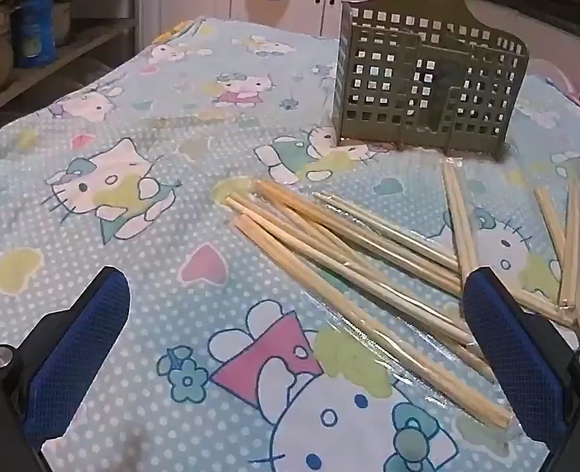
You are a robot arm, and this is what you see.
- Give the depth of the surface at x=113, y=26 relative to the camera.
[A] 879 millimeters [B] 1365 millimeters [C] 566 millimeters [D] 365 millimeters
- [B] 1365 millimeters
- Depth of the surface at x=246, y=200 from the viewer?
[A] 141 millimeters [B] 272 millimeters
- [B] 272 millimeters
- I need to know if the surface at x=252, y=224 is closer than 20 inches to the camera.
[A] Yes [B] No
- [A] Yes
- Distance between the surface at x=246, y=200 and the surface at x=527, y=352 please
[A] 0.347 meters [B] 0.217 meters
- [B] 0.217 meters
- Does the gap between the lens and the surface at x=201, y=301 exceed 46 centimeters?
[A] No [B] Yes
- [A] No
